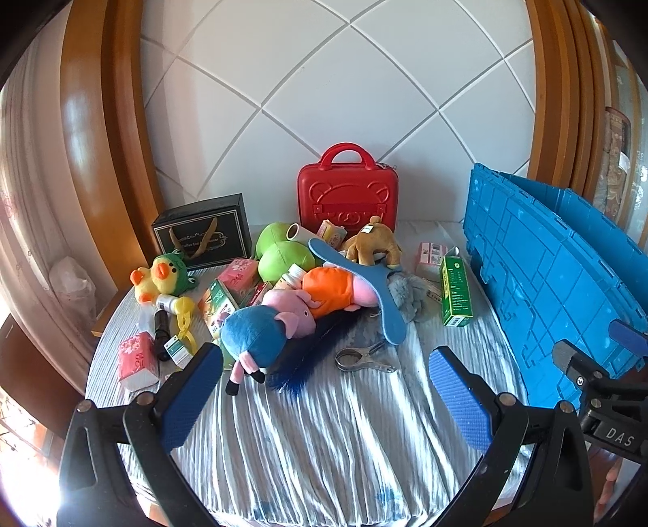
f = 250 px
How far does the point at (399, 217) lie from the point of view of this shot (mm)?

931 millimeters

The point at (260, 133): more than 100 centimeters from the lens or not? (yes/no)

no

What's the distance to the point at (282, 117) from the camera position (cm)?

68.6 centimeters

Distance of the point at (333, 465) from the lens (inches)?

11.7 inches

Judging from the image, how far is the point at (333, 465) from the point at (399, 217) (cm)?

86.1 centimeters

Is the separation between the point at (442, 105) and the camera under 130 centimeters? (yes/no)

yes

